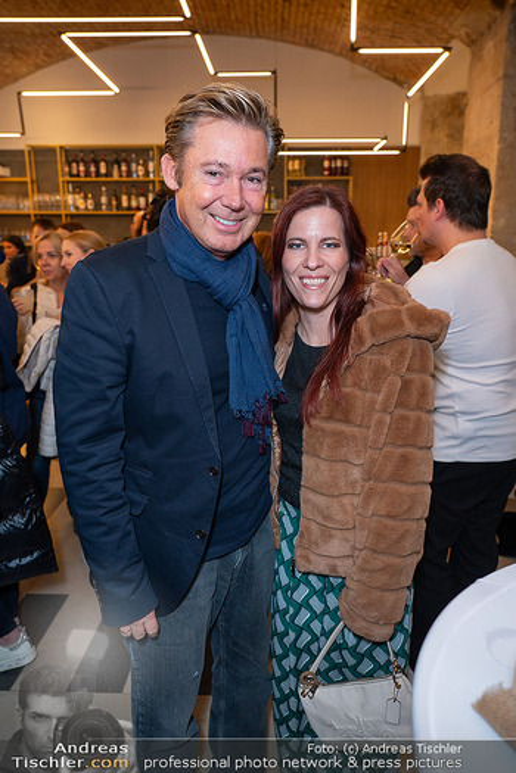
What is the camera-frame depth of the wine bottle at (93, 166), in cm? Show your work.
Edges: (93, 155), (93, 178)
Real size across the view ≈ 28.7 cm
Apparent size = 178 - 155 = 23 px
Focal length ≈ 560 px
Depth = focal length · real size / apparent size = 560 · 28.7 / 23 = 698.8 cm
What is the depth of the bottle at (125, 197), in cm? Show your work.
Edges: (125, 185), (125, 211)
Real size across the view ≈ 33.2 cm
Apparent size = 211 - 185 = 26 px
Depth = focal length · real size / apparent size = 560 · 33.2 / 26 = 715.1 cm
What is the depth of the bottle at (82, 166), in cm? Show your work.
Edges: (81, 155), (83, 178)
Real size across the view ≈ 29.5 cm
Apparent size = √((83 - 81)² + (178 - 155)²) = 23 px
Depth = focal length · real size / apparent size = 560 · 29.5 / 23 = 718.3 cm
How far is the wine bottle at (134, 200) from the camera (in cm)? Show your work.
Edges: (134, 186), (134, 211)
Real size across the view ≈ 33.5 cm
Apparent size = 211 - 186 = 25 px
Depth = focal length · real size / apparent size = 560 · 33.5 / 25 = 750.4 cm
